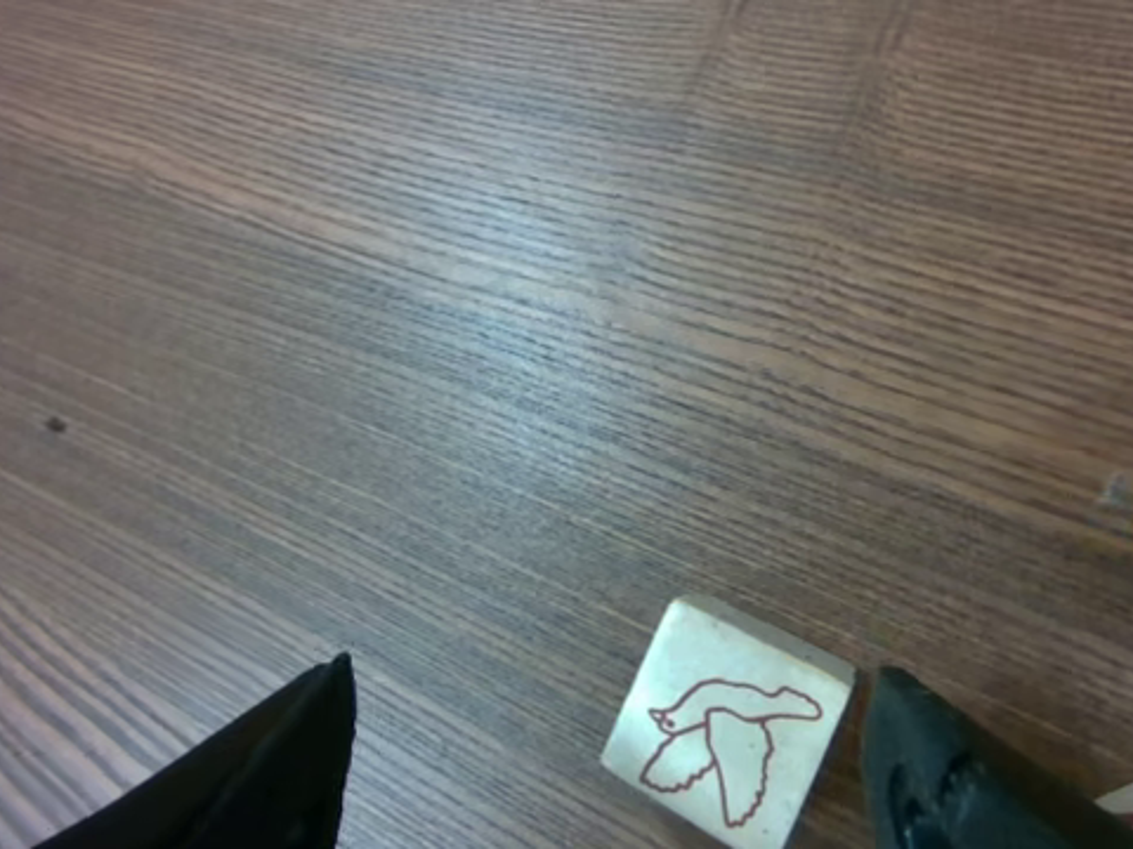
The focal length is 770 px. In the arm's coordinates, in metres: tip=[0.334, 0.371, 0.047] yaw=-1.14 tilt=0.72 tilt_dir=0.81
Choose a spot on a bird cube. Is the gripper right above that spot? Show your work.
Bird cube: pixel (739, 694)
Spot straight below the gripper: (662, 681)
Error right in the image ≈ 0.012 m
Error up in the image ≈ -0.001 m
Image right, in the arm's axes = (cos(yaw), sin(yaw)) = (cos(-1.14), sin(-1.14)) = (0.418, -0.909)
Image up, in the arm's axes = (-sin(yaw), cos(yaw)) = (0.909, 0.418)
Move = error right × image right + error up × image up = 0.012 × (0.418, -0.909) + (-0.001) × (0.909, 0.418) = (0.004, -0.011) m
New position = tip + move = (0.334, 0.371) + (0.004, -0.011) = (0.338, 0.360) m
Distance to move = √(0.004² + (-0.011)²) = 0.012 m
Lined up (within 0.02 m)? 0.012 < 0.02, so yes
